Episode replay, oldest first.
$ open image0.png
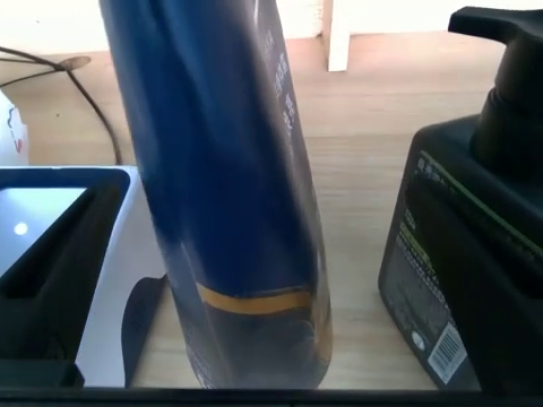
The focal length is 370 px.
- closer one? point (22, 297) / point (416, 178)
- point (22, 297)
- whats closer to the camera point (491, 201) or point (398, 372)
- point (491, 201)
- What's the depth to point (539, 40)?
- 8.9 cm
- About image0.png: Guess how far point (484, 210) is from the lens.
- 10.9 cm
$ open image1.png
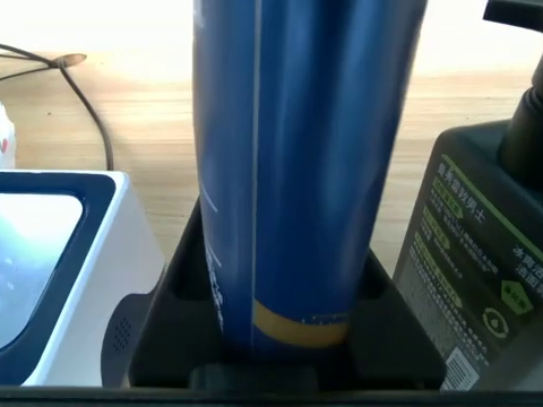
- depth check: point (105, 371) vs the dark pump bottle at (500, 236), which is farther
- point (105, 371)
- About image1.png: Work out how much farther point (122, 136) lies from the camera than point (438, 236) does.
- 18.9 cm
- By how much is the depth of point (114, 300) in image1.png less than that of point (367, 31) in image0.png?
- 31.2 cm
